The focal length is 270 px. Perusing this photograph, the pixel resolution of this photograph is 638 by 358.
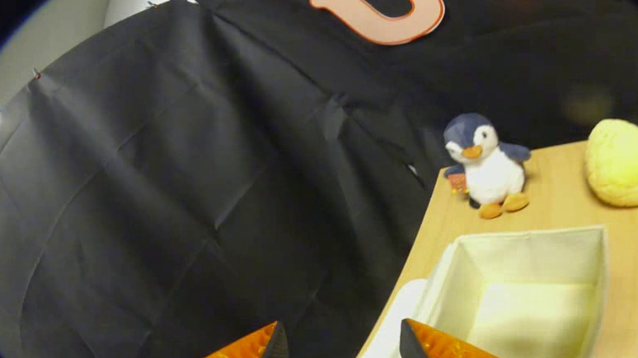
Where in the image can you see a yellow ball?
(623, 161)

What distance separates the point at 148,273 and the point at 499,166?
0.81 metres

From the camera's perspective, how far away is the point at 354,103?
0.87 metres

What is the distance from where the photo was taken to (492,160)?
418 mm

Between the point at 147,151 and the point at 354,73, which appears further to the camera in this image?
the point at 354,73

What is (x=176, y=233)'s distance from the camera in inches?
23.89

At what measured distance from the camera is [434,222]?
57.3 cm

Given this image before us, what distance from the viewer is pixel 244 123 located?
2.603 feet

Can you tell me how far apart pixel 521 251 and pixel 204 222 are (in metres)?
0.68

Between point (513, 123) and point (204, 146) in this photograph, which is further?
point (204, 146)

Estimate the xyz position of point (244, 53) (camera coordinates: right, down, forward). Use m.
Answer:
(-0.271, -0.526, 0.851)

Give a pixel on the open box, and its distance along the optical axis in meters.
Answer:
[522, 295], 0.273 meters

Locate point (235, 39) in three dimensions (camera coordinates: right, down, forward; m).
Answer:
(-0.316, -0.603, 0.850)

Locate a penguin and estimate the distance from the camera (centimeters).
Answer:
(487, 165), 42.4 centimeters

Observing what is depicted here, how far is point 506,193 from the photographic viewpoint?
421 millimetres

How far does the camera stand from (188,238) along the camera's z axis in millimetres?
617

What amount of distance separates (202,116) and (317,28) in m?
0.46

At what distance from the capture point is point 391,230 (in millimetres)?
931

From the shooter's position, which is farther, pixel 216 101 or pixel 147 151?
pixel 216 101

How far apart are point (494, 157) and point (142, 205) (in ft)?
2.60
